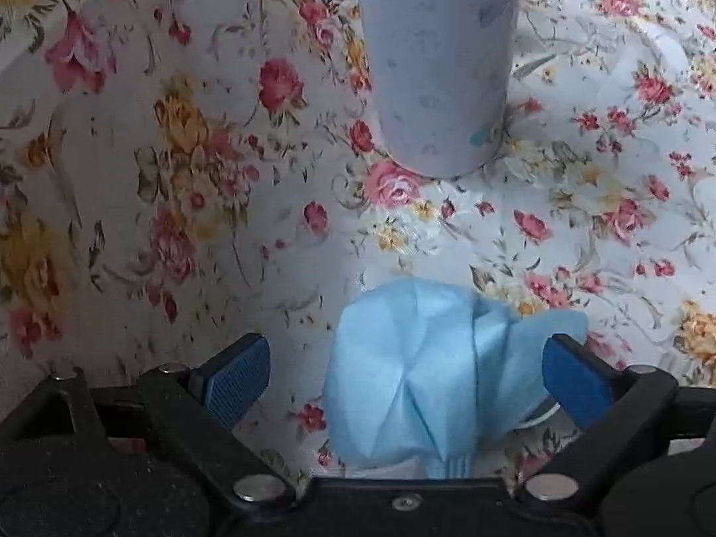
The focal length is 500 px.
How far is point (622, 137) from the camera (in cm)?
23.1
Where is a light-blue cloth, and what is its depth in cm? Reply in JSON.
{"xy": [434, 369], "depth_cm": 13.5}
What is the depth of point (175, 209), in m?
0.149
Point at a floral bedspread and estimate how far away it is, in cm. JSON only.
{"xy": [128, 159], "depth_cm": 12.9}
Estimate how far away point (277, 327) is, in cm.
18.4
